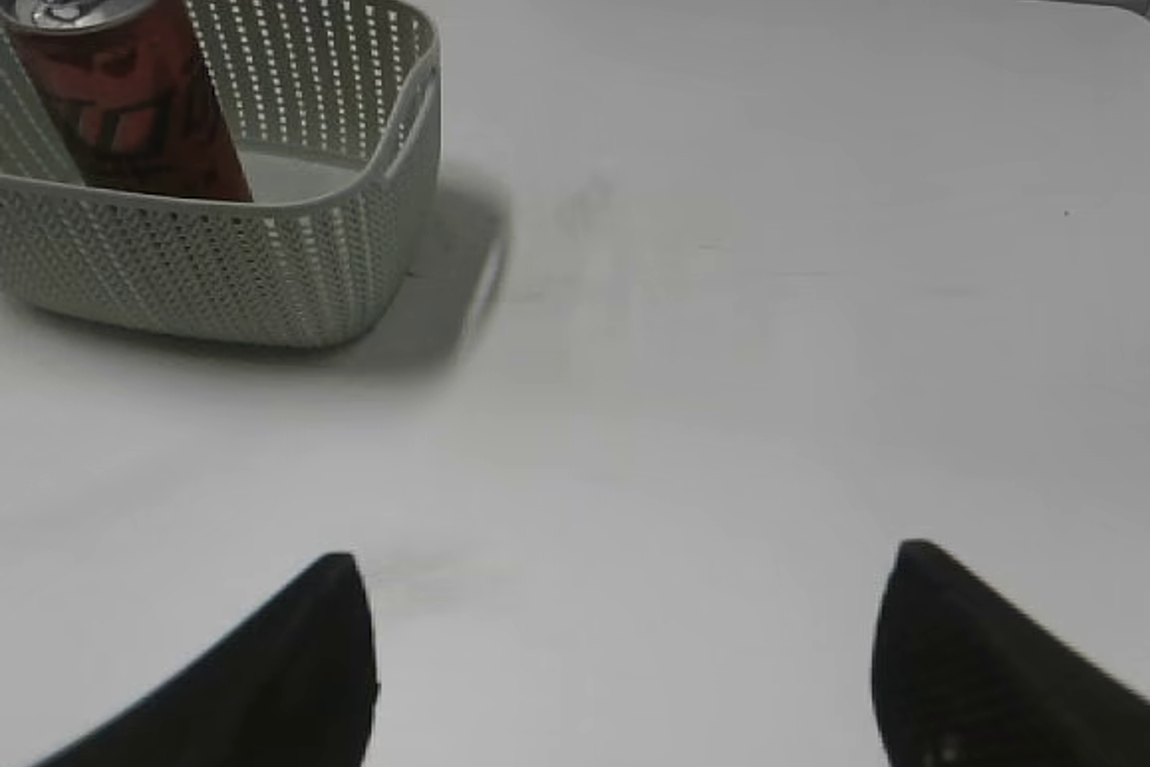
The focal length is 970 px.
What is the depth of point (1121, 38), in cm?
57.8
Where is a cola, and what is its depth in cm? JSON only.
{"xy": [130, 84], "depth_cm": 33.8}
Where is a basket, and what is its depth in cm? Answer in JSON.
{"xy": [241, 263], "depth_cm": 34.5}
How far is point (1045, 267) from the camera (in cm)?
45.5
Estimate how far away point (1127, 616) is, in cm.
34.4
